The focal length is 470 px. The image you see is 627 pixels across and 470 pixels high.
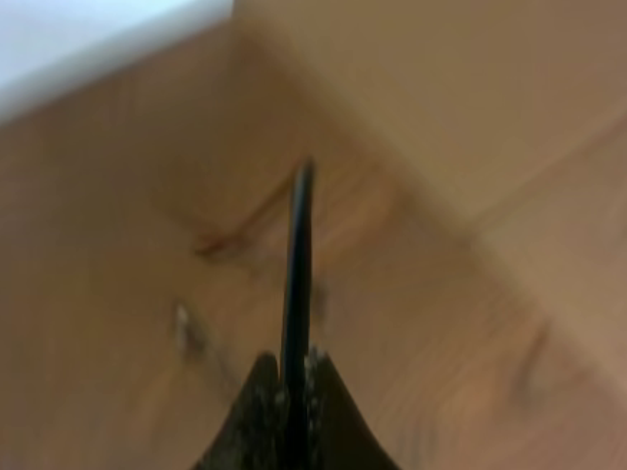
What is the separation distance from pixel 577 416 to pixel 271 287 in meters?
0.32

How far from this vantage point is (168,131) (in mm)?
497

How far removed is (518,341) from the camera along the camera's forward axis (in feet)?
1.60

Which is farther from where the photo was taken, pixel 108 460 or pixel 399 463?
pixel 399 463

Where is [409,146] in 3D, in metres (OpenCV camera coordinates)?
(0.105, -0.098, 0.521)

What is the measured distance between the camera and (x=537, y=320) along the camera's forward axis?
504mm

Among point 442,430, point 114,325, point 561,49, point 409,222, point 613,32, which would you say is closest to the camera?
point 613,32

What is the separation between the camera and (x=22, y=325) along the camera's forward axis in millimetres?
387

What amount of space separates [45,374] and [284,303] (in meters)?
0.22

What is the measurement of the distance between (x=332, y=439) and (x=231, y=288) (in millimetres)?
391

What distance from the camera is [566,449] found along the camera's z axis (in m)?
0.46

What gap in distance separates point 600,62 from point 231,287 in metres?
0.35

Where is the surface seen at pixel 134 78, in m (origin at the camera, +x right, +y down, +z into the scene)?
(-0.205, -0.179, 0.514)

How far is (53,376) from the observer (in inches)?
14.85

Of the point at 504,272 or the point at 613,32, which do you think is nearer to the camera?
the point at 613,32

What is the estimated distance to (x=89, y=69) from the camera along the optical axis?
50.6 cm

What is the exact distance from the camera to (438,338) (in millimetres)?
470
